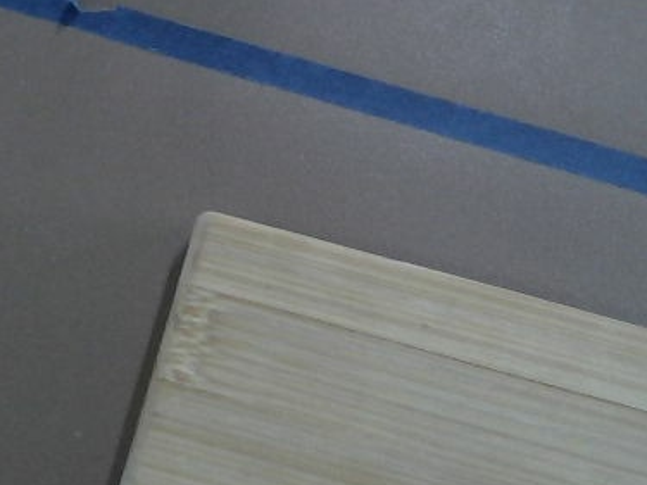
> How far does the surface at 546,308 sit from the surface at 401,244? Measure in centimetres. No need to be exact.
4
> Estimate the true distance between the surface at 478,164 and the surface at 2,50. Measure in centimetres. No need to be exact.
13
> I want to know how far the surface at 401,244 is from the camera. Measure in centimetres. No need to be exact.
21
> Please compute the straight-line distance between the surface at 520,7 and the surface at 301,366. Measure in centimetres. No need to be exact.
12
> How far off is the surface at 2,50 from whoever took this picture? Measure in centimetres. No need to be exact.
20
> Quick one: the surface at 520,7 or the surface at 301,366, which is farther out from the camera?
surface at 520,7
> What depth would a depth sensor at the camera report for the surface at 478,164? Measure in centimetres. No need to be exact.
22
